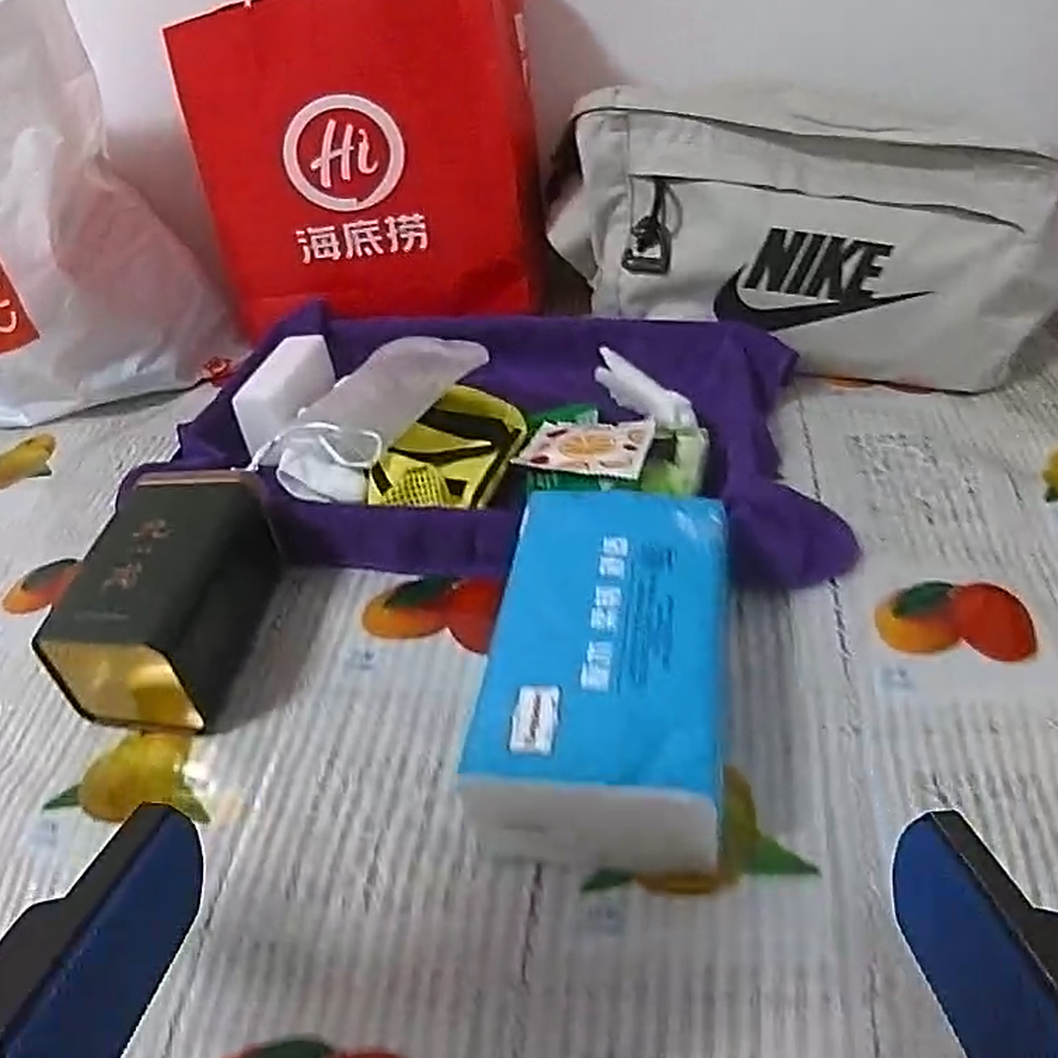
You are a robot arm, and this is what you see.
Planning a pinch grasp: is the blue tissue pack near 597,722 narrower than the 200 millimetres finger gap? Write 1 for yes and 0 for no.
1

Can you estimate how far the dark box near 153,627 is from the blue tissue pack near 597,722 in millimeters? Just the number.
191

What's the camera's distance to the dark box near 153,627 in millimeters? Just the number.
336

